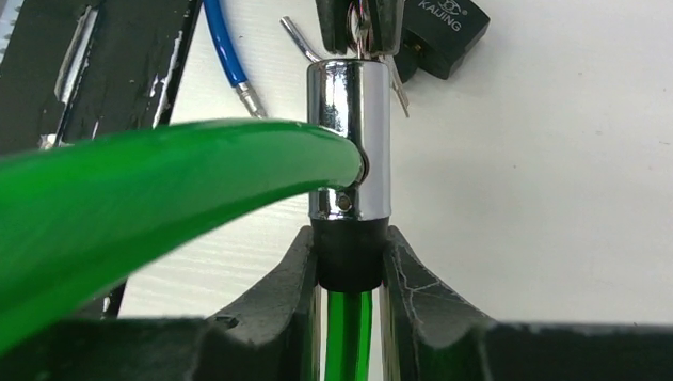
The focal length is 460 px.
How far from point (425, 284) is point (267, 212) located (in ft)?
0.67

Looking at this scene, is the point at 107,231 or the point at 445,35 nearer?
the point at 107,231

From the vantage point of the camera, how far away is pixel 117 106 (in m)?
0.31

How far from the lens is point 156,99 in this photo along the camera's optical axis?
310 mm

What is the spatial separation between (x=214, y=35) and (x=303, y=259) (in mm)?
242

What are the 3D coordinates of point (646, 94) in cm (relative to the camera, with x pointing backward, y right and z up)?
(-29.9, 21.0, 6.5)

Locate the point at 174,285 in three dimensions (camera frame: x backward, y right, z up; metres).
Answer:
(-0.280, -0.096, -0.057)

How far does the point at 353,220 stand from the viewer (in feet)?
0.37

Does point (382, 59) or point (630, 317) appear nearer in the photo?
point (382, 59)

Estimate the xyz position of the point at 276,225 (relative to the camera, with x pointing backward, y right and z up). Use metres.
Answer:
(-0.287, -0.036, -0.022)

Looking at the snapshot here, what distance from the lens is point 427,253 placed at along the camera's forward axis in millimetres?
279

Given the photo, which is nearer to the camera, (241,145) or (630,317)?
(241,145)

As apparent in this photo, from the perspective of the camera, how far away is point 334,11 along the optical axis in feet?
0.35

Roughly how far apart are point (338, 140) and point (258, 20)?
0.842 feet

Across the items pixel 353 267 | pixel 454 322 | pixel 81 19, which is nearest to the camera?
pixel 454 322

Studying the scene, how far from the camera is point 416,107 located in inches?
11.89

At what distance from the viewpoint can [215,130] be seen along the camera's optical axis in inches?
2.42

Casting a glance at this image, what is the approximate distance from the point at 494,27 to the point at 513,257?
0.523 feet

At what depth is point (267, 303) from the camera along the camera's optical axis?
0.09 m

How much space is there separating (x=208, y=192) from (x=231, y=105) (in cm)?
26.3

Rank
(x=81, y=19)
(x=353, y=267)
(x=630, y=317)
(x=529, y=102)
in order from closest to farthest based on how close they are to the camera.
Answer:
1. (x=353, y=267)
2. (x=630, y=317)
3. (x=529, y=102)
4. (x=81, y=19)

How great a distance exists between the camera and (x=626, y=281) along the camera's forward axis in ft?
0.89

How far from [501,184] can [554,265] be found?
5.8cm
